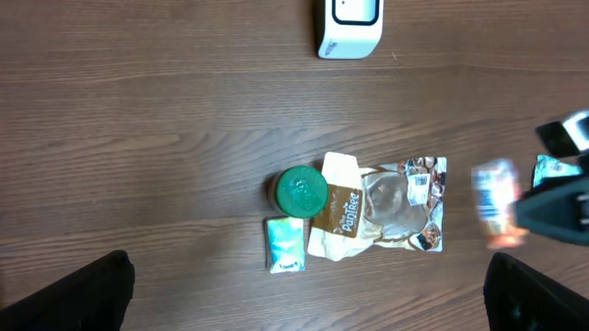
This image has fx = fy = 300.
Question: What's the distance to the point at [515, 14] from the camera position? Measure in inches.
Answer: 22.9 in or so.

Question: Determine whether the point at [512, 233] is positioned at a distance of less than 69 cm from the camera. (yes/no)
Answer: yes

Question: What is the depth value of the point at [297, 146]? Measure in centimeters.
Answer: The camera is 46.3 cm from the point at [297, 146].

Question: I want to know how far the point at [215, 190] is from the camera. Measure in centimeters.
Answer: Approximately 43.0 cm.

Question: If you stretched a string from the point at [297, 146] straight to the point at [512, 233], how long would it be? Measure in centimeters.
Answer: 28.8 cm or so.

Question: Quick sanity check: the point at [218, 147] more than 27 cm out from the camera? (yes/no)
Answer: yes

